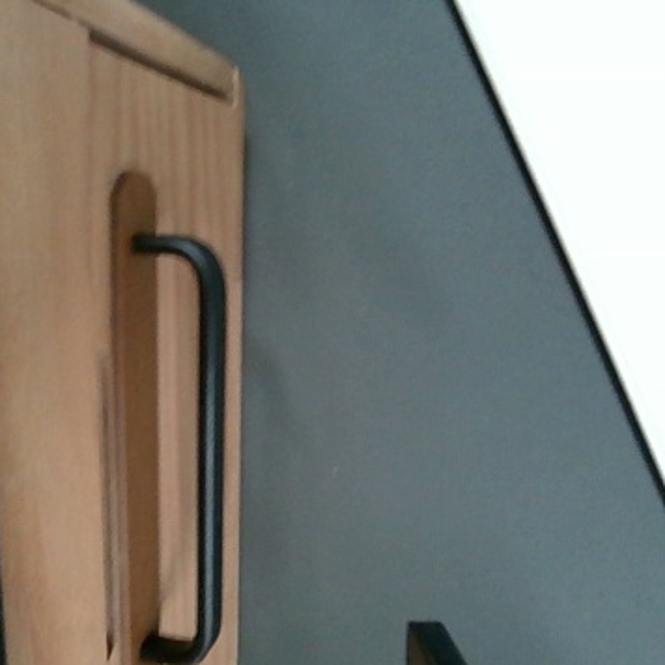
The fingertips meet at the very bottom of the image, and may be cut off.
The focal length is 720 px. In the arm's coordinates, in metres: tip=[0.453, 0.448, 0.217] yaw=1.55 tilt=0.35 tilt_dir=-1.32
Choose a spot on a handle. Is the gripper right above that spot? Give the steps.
Handle: at (170, 650)
Where the gripper would land: (366, 394)
Error right in the picture ≈ -0.054 m
Error up in the picture ≈ -0.078 m
Picture right, in the arm's axes = (cos(yaw), sin(yaw)) = (cos(1.55), sin(1.55)) = (0.021, 1.000)
Picture up, in the arm's axes = (-sin(yaw), cos(yaw)) = (-1.000, 0.021)
Move = error right * picture right + error up * picture up = -0.054 * (0.021, 1.000) + (-0.078) * (-1.000, 0.021) = (0.077, -0.056) m
Goal = tip + move = (0.453, 0.448) + (0.077, -0.056) = (0.530, 0.392) m
Distance to move = sqrt(0.077^2 + (-0.056)^2) = 0.095 m
Lined up (within 0.02 m)? 0.095 >= 0.02, so no
